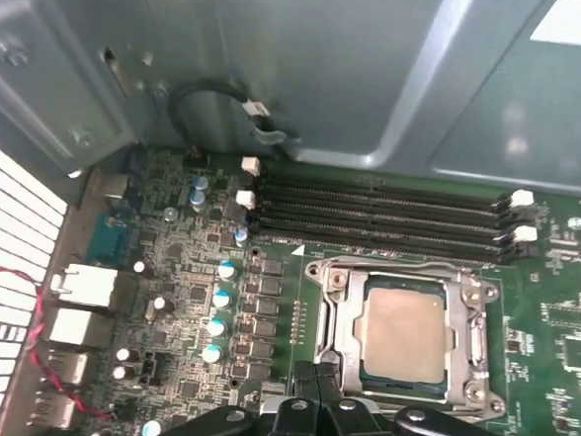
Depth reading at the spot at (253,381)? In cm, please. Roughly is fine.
19 cm
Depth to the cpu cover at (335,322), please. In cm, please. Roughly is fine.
19 cm
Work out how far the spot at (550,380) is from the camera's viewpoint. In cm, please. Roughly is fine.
19 cm
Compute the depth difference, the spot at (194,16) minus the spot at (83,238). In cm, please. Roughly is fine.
-4 cm
